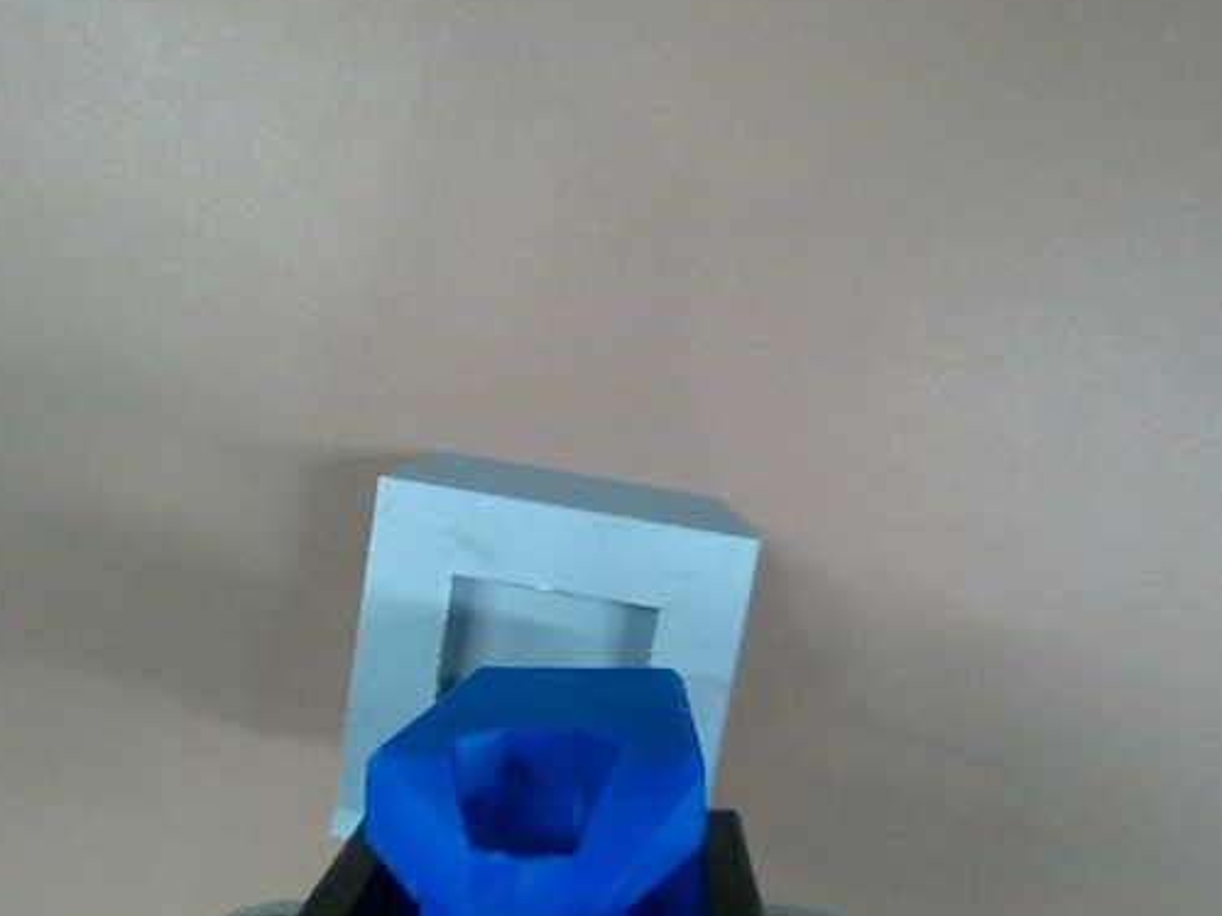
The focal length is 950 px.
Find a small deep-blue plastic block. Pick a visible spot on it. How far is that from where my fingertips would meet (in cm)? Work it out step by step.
Where the fingertips would meet: at (564, 837), depth ≈ 15.5 cm
Small deep-blue plastic block: at (532, 824), depth ≈ 13.8 cm
Ahead = object depth - fingertip depth = 13.8 - 15.5 = -1.7 cm
Right of the fingertips ≈ -0.4 cm
Down from the fingertips ≈ -0.8 cm
Distance = sqrt(ahead^2 + right^2 + down^2) = sqrt((-1.7)^2 + (-0.4)^2 + (-0.8)^2) = 1.9 cm
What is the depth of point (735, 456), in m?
0.296
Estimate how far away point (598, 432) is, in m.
0.294
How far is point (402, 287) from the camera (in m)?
0.285
